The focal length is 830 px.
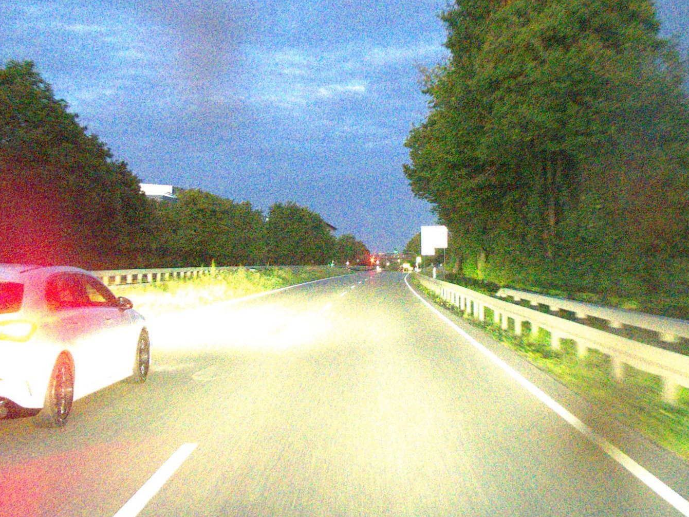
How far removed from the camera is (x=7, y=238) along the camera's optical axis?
53575 millimetres

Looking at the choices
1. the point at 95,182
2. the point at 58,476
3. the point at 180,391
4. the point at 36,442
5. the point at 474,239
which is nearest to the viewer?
the point at 58,476

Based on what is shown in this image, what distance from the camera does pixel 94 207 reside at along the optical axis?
53744 mm

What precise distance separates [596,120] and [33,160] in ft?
116

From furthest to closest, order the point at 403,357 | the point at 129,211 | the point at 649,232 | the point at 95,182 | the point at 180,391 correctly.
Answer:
the point at 129,211, the point at 95,182, the point at 649,232, the point at 403,357, the point at 180,391

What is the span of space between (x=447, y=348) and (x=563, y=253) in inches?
398

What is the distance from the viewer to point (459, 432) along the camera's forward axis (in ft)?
24.4

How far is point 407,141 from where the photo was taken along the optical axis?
4757 cm

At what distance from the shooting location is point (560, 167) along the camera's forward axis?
25507 mm

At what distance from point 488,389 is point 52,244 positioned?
5128 cm

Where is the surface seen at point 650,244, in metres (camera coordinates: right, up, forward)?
(6.65, 0.28, 17.73)

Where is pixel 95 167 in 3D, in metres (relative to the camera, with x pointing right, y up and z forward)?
(-16.61, 5.75, 56.22)

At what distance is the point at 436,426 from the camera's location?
25.4 ft

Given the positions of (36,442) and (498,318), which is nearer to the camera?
(36,442)

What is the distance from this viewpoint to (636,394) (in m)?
10.5

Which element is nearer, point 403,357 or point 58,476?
point 58,476

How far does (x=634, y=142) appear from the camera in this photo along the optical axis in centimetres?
1745

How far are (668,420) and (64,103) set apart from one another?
4995 cm

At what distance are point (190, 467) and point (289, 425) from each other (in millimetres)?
1656

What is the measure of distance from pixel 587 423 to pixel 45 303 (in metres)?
5.12

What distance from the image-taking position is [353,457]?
6414 millimetres

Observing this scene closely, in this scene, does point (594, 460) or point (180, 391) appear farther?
point (180, 391)

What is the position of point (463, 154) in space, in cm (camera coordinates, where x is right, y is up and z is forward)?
(422, 349, 2924)
